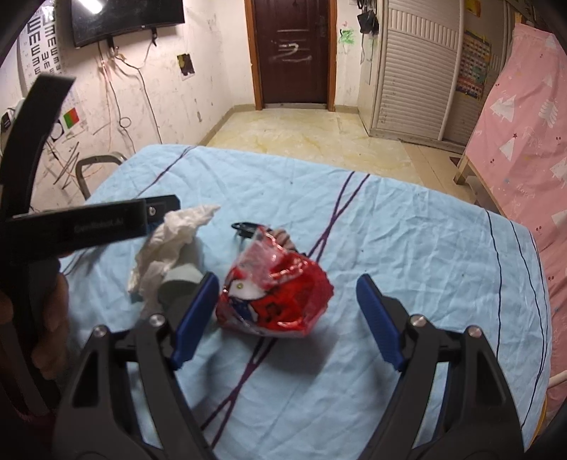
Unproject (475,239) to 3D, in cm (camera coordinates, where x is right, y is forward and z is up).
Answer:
(17.1, 14.4, -1.4)

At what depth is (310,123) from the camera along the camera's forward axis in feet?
6.49

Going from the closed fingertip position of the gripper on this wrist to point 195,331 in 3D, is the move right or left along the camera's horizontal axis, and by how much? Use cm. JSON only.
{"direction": "left", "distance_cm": 3.8}

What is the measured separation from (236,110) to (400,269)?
2.66 meters

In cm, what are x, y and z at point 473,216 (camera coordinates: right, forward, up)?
(18.6, 15.9, 0.7)

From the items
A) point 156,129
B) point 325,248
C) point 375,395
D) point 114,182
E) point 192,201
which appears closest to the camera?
point 375,395

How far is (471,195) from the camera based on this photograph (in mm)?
1257

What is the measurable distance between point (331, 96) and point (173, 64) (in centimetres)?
166.0

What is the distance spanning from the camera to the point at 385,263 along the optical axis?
141 mm

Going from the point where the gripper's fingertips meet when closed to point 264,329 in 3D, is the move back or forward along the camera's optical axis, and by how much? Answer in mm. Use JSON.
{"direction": "back", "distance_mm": 31}

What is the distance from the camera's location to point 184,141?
57.36 inches

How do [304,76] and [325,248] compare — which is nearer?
[325,248]

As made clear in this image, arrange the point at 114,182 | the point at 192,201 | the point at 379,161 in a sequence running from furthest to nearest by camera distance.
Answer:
the point at 379,161
the point at 114,182
the point at 192,201

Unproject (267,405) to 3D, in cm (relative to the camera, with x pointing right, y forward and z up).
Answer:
(-1.1, 8.6, -9.8)

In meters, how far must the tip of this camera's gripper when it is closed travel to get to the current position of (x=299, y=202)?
0.08

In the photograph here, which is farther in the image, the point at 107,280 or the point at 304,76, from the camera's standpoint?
the point at 304,76

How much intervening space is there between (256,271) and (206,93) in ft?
6.89

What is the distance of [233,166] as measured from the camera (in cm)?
22.3

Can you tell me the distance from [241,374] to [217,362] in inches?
0.62

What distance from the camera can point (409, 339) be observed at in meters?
0.06

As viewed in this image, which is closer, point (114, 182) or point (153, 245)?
point (153, 245)

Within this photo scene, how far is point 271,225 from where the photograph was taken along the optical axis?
169mm

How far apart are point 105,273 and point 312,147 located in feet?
5.57

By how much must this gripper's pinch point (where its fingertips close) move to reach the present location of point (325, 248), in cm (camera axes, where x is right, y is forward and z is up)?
(2.6, 2.4, 1.9)

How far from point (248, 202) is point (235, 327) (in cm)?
10.7

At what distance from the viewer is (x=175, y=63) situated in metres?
1.10

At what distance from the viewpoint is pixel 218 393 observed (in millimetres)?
90
